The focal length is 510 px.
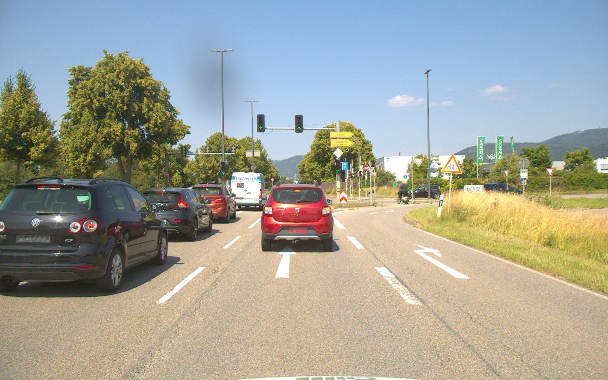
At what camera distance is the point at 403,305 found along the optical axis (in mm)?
6619

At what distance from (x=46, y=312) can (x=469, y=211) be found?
681 inches

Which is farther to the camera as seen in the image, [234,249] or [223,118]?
[223,118]

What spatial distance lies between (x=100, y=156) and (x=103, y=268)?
1910 inches

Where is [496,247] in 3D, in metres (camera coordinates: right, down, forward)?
(4.48, 1.38, 12.23)

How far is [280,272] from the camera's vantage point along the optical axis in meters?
9.17

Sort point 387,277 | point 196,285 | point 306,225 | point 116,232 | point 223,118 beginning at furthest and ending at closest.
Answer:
point 223,118 → point 306,225 → point 387,277 → point 196,285 → point 116,232

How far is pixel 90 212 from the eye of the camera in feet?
22.8

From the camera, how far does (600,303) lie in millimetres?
6747

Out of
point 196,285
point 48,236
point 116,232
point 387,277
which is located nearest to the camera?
point 48,236

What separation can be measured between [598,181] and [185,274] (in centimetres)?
6918

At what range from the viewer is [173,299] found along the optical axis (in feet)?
22.6

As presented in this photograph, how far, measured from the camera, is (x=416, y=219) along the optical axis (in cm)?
2088

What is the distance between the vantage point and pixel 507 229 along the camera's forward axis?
16.8 m

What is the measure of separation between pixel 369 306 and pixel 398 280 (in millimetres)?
1918

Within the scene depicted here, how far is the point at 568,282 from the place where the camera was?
27.0ft

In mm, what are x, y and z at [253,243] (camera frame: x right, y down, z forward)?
(-1497, 1459, 13695)

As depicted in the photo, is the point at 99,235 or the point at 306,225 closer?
the point at 99,235

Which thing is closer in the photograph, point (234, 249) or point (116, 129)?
point (234, 249)

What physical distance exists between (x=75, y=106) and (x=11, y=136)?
19532 mm

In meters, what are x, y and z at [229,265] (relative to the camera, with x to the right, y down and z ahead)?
(-1.55, 1.46, 9.94)

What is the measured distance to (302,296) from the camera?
7.23 metres

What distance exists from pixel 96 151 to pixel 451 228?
42509mm
